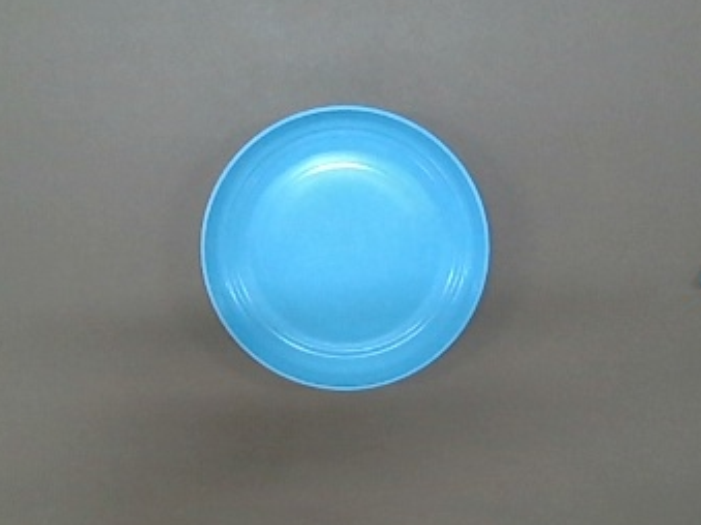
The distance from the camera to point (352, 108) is 53.1 cm.
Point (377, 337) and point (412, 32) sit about 21.4 cm from each other.
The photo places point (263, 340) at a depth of 56.2 cm.
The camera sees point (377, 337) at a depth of 57.2 cm.
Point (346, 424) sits 59.2 cm from the camera.
